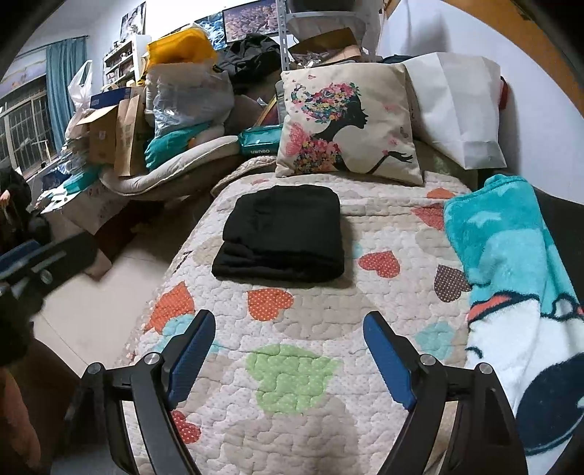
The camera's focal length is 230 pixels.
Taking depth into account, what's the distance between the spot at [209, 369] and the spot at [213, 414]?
Best guess: 5.3 centimeters.
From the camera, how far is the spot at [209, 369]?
The spot at [209, 369] sits about 21.3 centimeters away.
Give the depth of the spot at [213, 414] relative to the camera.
The camera is 17.3 centimeters from the spot at [213, 414].
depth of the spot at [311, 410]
It's about 17.3 centimeters away.
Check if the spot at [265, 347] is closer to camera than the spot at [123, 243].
yep
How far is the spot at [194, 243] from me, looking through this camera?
About 41.1 centimeters from the camera.
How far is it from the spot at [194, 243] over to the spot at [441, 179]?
About 61.0 centimeters, straight-line.
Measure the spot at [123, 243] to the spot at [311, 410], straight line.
I'd say 130.9 centimeters.
